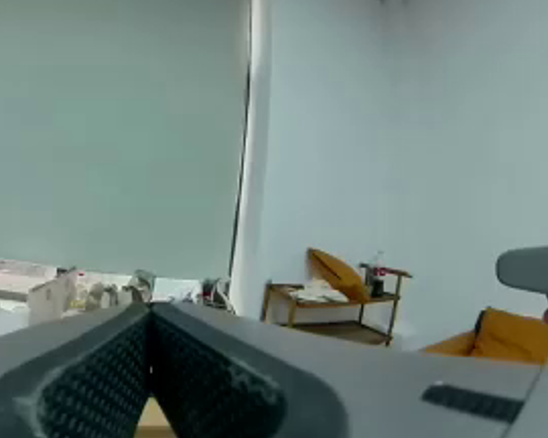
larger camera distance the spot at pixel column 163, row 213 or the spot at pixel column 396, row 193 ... the spot at pixel column 396, row 193
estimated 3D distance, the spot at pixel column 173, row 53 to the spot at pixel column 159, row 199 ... 2.7 ft
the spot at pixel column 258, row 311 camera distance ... 5.3 ft
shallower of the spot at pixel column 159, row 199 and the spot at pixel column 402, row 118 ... the spot at pixel column 159, row 199
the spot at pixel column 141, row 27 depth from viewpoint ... 4.4 ft
